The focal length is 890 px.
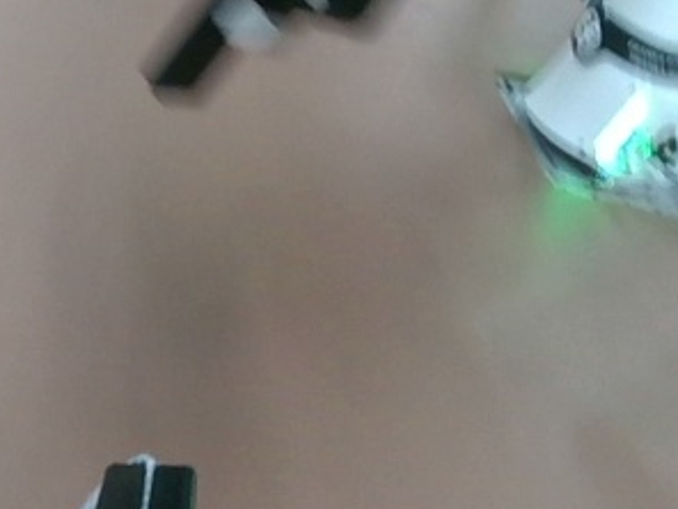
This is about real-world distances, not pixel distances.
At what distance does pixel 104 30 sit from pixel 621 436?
0.559 m

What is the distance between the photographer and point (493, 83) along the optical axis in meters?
1.051

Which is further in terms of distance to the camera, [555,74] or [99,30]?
[555,74]

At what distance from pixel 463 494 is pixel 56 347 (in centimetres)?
28.0

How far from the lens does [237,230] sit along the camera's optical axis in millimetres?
689

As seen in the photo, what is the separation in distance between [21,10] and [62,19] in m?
0.039

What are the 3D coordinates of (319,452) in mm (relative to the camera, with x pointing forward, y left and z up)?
(582, 14, -125)

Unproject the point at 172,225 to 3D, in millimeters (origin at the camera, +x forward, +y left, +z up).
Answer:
(664, 126, 22)

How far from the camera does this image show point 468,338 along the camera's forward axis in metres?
0.719

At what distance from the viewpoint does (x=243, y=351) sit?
2.005 ft

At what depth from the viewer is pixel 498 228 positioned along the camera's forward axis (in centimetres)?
84.2

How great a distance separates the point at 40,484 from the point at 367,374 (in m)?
0.250

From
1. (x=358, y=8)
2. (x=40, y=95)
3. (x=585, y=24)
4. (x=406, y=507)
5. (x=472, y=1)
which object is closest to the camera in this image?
(x=358, y=8)

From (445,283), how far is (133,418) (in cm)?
31.2

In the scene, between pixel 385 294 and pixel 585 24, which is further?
pixel 585 24

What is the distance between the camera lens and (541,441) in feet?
2.208

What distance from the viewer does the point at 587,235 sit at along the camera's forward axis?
89.5cm

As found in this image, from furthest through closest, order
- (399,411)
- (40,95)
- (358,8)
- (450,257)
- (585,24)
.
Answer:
(585,24), (450,257), (40,95), (399,411), (358,8)

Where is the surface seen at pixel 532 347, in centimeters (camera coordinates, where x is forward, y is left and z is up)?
(74.2, -15.0, -7.2)

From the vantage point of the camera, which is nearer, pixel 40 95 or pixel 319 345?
pixel 319 345

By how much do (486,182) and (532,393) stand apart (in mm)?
255

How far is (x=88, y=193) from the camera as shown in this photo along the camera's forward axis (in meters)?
0.650

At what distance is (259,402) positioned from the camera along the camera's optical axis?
0.589m
